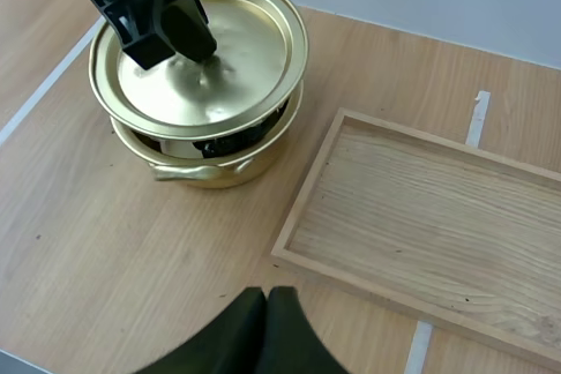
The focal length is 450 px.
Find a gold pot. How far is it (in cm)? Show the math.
Location: (179, 106)
Endpoints: (119, 135), (304, 28)
Span in the image = sqrt((304 - 119)^2 + (135 - 28)^2) = 214 px
Physical span ≈ 17.2 cm
Depth = focal length * physical span / span in the image = 450 * 17.2 / 214 = 36.2 cm
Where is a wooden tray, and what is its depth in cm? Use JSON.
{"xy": [492, 247], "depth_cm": 37.4}
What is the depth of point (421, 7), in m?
0.479
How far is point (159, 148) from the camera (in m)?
0.358
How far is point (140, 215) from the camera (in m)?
0.405
